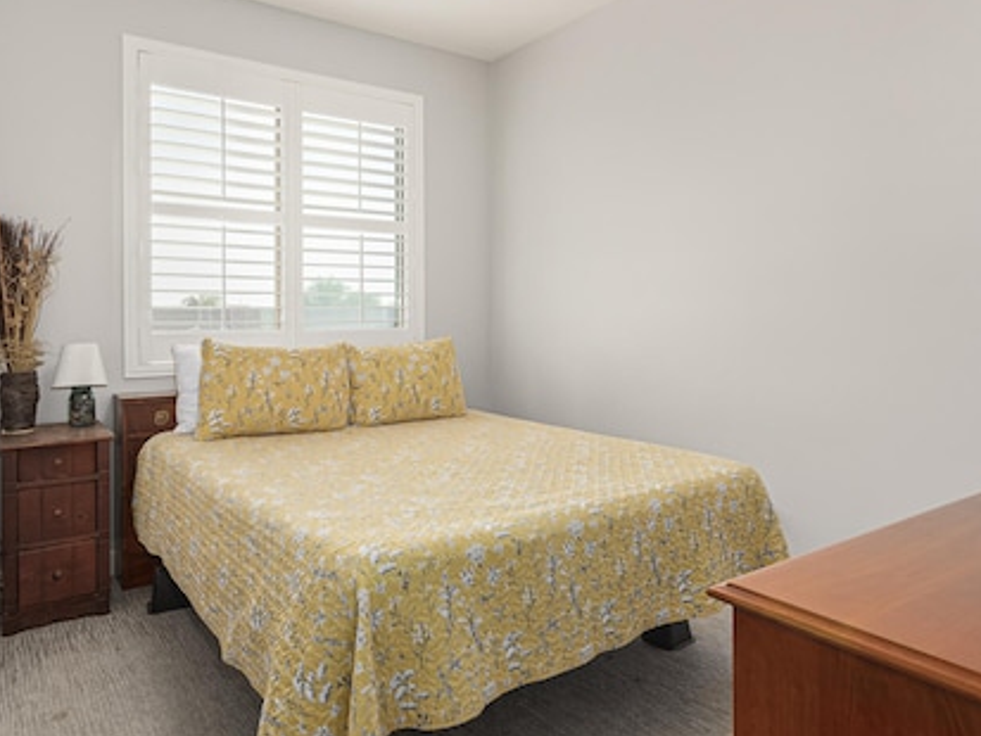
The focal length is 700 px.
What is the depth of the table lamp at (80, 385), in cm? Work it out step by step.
Endpoints: (79, 342), (79, 427)
Physical size ≈ 35.8 cm
Size in pixels = 427 − 342 = 85 px
Depth = focal length × physical size ÷ size in pixels = 700 × 35.8 ÷ 85 = 294.8 cm
